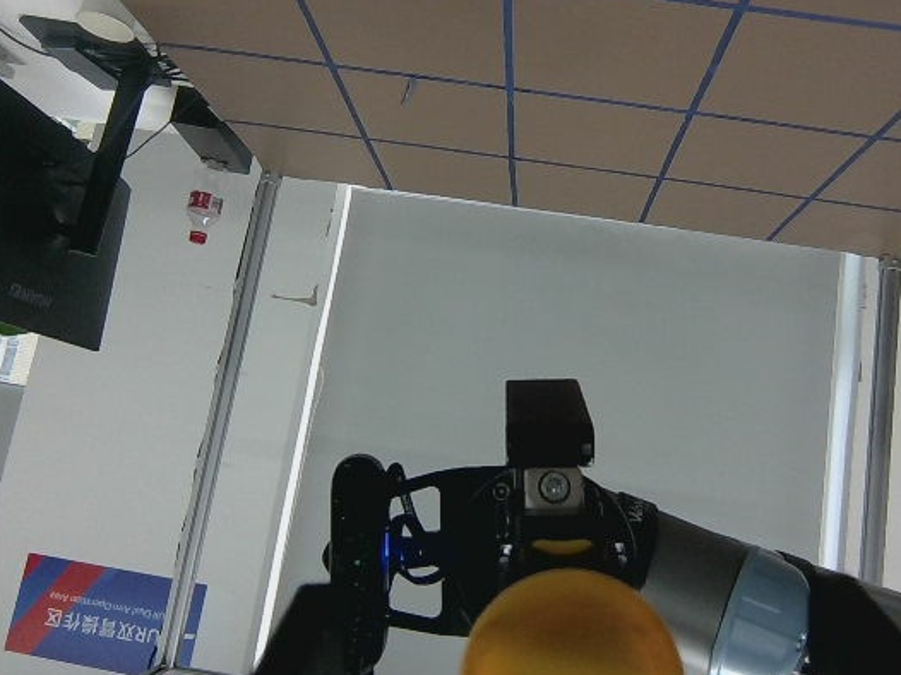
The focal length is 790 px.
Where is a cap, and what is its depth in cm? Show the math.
Position in the image: (572, 646)
Edge pixels: (466, 646), (675, 646)
Size in the image = 675 − 466 = 209 px
True size ≈ 6.5 cm
Distance = focal length × true size ÷ size in the image = 790 × 6.5 ÷ 209 = 24.6 cm
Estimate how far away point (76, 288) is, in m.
1.259
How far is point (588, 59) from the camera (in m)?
0.935
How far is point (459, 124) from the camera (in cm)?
117.3
